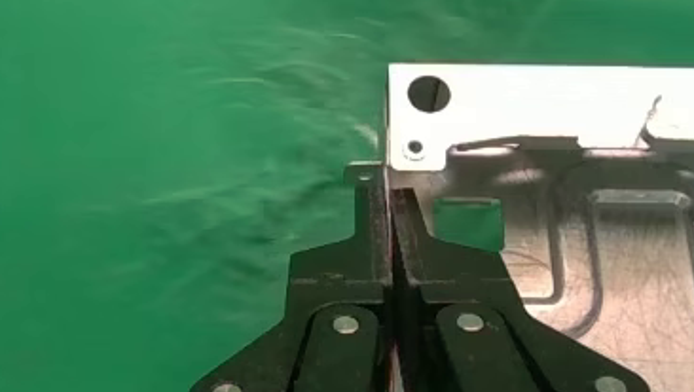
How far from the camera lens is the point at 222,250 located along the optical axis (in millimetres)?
201

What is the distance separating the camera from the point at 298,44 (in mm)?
214

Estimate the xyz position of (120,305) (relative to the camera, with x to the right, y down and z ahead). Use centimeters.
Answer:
(-5.3, 2.6, 19.4)

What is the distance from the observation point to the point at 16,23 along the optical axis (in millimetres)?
204

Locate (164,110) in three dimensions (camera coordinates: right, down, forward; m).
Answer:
(-0.045, -0.021, 0.205)

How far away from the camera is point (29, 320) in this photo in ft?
0.62

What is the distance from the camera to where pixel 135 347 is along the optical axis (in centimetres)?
19.3

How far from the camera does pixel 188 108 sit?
20.6 cm

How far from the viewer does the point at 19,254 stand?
0.19 m

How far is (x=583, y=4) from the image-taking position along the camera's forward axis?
228 mm

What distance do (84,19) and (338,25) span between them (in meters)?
0.06

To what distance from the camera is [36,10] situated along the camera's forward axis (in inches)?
8.09

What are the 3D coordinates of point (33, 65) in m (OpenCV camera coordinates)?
(-0.077, -0.032, 0.202)
